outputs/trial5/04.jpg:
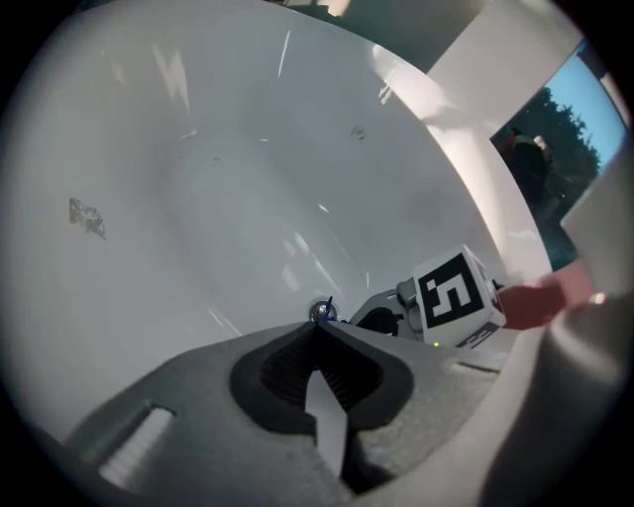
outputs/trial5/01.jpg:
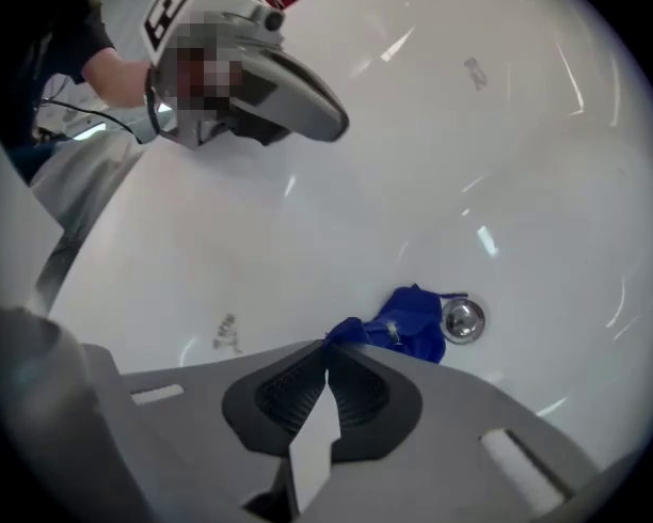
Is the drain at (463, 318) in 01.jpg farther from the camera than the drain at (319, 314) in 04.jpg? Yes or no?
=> No.
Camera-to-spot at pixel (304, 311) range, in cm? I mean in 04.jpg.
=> Around 32.5 cm.
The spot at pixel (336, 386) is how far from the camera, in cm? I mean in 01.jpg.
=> Around 8.8 cm.
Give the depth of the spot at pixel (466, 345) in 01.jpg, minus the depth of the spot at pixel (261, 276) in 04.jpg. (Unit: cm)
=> -15.3 cm.
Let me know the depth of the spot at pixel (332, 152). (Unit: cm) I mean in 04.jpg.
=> Around 31.7 cm.
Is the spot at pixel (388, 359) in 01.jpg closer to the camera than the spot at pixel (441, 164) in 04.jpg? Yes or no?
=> Yes.
